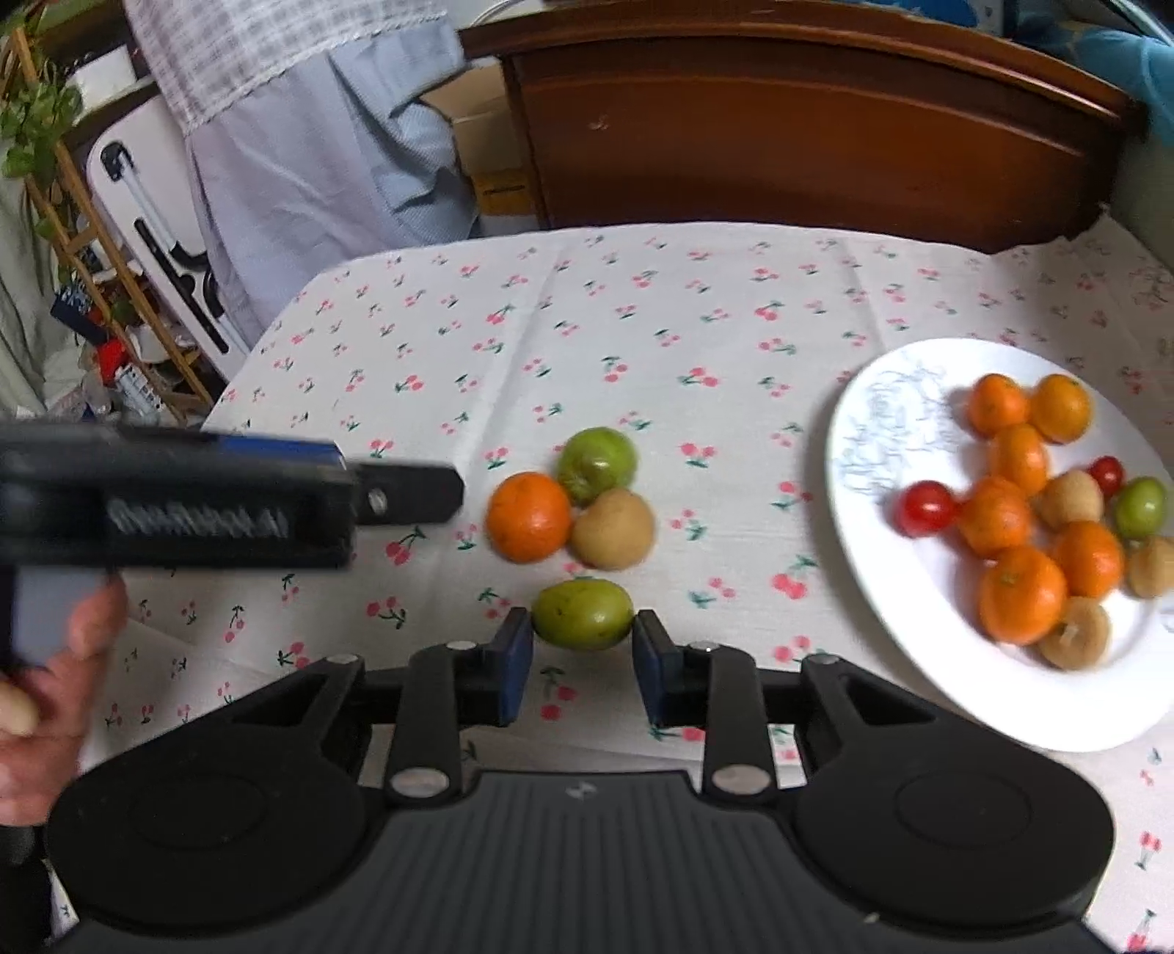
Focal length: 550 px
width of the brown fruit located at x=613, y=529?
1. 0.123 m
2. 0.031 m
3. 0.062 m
2
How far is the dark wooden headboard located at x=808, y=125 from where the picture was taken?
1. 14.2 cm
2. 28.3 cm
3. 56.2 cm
2
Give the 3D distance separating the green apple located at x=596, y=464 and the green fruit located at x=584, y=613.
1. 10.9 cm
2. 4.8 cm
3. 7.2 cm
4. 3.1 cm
3
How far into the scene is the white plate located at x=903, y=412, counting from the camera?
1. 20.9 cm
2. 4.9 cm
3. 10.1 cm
1
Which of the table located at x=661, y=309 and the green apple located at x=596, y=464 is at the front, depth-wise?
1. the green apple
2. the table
1
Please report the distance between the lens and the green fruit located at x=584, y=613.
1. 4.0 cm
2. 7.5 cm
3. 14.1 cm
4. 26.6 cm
3
